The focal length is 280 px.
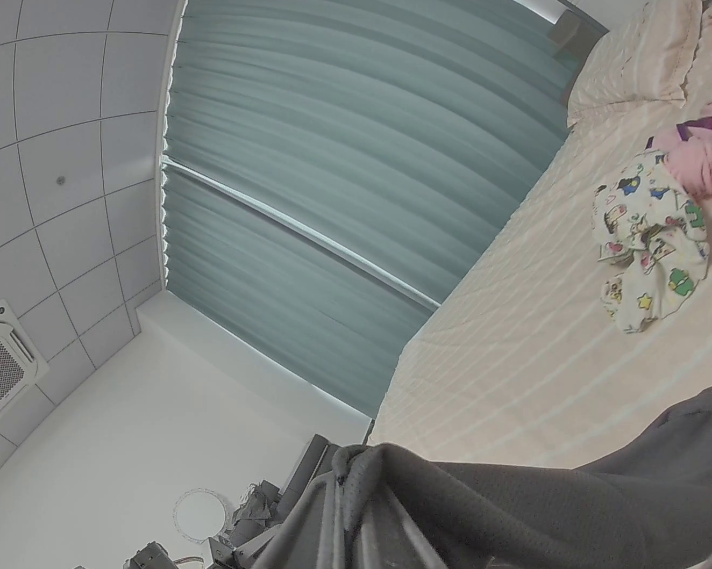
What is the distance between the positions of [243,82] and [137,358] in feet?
9.538

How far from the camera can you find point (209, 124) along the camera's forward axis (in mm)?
1814

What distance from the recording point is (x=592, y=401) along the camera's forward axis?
12.58 inches

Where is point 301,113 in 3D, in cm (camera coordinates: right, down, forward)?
(-32.2, -107.3, 161.2)

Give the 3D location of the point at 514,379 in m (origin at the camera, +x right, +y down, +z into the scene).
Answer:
(0.352, 0.196, 0.544)

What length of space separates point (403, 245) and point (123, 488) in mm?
3152

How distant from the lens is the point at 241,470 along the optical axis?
215.0 centimetres

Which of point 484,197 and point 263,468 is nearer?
point 484,197

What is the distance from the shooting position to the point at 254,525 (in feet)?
5.078

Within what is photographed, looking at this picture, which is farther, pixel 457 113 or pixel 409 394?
pixel 457 113

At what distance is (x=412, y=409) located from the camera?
3.221 feet

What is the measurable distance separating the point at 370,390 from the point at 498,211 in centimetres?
193.4

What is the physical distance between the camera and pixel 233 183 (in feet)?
6.520

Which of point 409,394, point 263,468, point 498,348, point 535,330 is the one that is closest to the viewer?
point 535,330

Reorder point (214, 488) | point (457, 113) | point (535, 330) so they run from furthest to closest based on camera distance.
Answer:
point (214, 488) → point (457, 113) → point (535, 330)

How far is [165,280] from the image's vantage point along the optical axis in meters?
2.912

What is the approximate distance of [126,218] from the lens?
2.034 metres

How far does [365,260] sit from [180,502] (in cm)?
262.1

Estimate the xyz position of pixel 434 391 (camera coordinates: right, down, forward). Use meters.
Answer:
(0.280, 0.365, 0.907)

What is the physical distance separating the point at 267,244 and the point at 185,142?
110.6 centimetres

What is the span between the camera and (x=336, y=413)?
2.687 meters

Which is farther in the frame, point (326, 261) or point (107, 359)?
point (107, 359)

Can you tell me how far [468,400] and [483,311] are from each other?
0.365m
